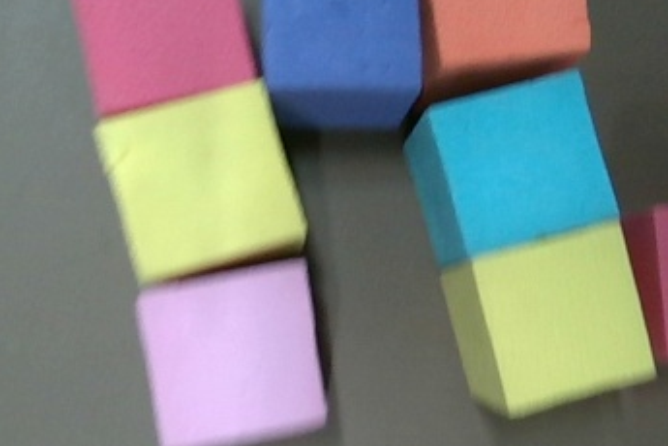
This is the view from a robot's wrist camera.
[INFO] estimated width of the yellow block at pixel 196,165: 6.4 cm
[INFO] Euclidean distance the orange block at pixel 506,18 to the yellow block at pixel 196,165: 12.8 cm
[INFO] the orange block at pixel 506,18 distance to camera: 28.0 cm
